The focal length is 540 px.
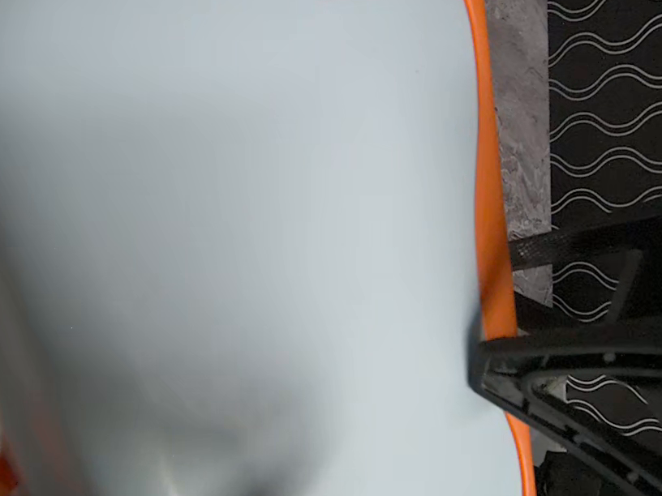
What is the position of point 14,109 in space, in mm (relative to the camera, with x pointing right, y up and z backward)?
(-43, 18, -68)

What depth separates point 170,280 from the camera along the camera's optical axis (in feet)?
0.281

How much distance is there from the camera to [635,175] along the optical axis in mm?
645

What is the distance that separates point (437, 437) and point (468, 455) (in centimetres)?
2.3

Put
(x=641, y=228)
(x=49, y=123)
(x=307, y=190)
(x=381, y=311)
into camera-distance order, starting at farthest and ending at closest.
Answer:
(x=641, y=228) → (x=381, y=311) → (x=307, y=190) → (x=49, y=123)

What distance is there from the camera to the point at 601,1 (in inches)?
25.53

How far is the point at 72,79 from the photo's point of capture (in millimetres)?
72

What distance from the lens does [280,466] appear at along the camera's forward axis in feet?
0.354

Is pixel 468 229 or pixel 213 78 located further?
pixel 468 229

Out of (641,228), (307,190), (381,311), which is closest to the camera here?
(307,190)

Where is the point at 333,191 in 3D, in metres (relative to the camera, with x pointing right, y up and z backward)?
(0.000, 0.011, -0.112)

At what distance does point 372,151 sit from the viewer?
12.2 cm

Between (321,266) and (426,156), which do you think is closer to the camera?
(321,266)

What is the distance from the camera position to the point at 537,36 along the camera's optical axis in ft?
2.031

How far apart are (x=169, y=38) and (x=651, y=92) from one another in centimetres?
66.0

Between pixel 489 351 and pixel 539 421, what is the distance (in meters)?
0.028

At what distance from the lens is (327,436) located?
4.61 inches

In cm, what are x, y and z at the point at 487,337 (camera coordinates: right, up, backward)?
(4.6, -2.6, -17.4)

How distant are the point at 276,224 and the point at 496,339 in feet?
0.307

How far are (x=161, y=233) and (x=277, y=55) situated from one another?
0.124 ft

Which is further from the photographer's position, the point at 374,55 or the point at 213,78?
the point at 374,55

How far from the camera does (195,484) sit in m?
0.095
